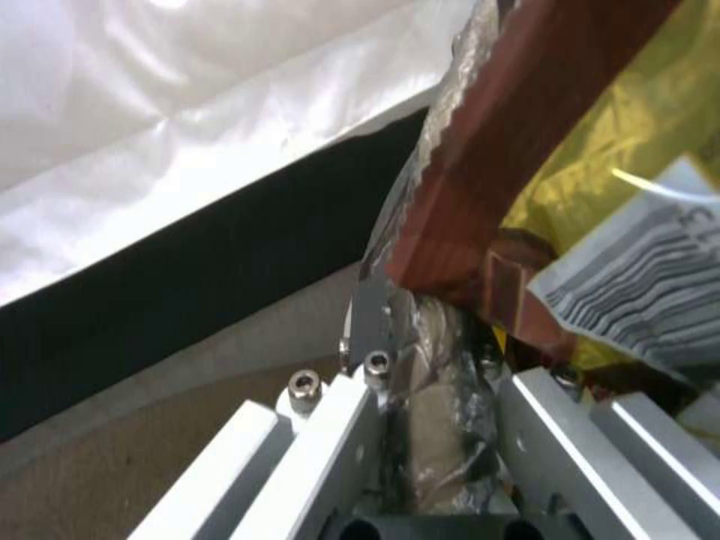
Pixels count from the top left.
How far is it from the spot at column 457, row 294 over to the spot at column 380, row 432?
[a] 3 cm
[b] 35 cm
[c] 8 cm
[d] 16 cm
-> [a] 3 cm
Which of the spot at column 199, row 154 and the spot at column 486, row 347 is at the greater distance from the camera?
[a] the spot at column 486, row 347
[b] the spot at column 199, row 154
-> [b] the spot at column 199, row 154
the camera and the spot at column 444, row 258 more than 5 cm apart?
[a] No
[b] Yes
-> [b] Yes
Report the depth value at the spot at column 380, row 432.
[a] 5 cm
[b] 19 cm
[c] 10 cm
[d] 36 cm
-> [c] 10 cm
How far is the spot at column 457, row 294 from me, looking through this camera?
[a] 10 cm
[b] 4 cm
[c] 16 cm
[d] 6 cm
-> [a] 10 cm
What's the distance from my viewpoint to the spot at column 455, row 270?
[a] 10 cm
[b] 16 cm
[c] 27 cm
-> [a] 10 cm
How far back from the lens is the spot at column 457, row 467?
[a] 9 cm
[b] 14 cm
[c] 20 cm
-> [a] 9 cm
